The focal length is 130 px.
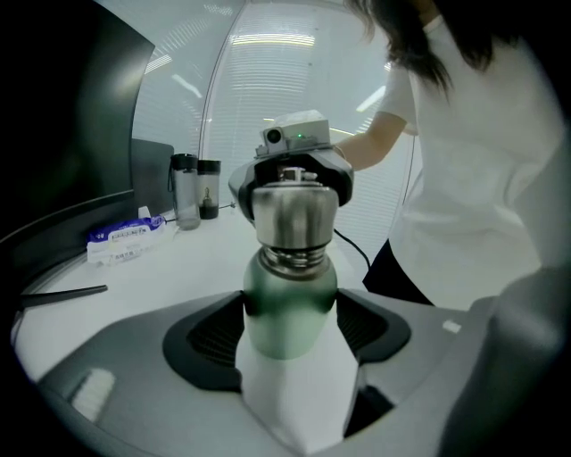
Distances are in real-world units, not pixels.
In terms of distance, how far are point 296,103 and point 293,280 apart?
74.9 cm

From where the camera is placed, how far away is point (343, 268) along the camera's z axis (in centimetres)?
24.3

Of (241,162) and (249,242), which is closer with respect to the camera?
(249,242)

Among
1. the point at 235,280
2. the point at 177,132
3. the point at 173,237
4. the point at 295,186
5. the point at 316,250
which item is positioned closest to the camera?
the point at 295,186

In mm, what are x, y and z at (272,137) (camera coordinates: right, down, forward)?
(-17, -107, 143)

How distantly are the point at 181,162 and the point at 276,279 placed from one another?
1.157 ft

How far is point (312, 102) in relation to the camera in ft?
1.641

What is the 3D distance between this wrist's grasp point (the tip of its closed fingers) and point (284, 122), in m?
0.196

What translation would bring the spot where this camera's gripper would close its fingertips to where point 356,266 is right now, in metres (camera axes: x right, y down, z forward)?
(0.429, 0.200, 0.659)

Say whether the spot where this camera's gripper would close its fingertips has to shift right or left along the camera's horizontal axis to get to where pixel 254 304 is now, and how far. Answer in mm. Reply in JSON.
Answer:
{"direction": "left", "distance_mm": 32}

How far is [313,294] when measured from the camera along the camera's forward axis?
0.084 metres

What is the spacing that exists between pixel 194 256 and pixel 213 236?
91mm

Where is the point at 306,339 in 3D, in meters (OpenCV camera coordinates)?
(0.017, 0.098, 0.095)

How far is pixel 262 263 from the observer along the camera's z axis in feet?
0.292

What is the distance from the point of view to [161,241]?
0.218 m

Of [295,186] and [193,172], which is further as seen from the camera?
[193,172]

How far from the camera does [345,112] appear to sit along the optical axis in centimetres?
51.1

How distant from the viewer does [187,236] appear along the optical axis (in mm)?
288

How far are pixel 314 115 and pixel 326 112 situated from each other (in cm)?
56.1

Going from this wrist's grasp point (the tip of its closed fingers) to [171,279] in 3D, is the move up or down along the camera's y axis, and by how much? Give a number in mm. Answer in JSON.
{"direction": "down", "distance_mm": 28}

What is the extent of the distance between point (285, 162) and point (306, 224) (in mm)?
104

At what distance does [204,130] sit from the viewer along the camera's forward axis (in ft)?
1.745

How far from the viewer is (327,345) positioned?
0.374 feet

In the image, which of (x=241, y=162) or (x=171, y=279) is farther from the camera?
(x=241, y=162)

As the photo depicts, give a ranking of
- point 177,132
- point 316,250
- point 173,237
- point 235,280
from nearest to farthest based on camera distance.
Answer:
point 316,250 < point 235,280 < point 173,237 < point 177,132

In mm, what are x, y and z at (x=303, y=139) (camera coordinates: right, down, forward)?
(21, -106, 147)

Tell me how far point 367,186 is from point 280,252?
0.720 meters
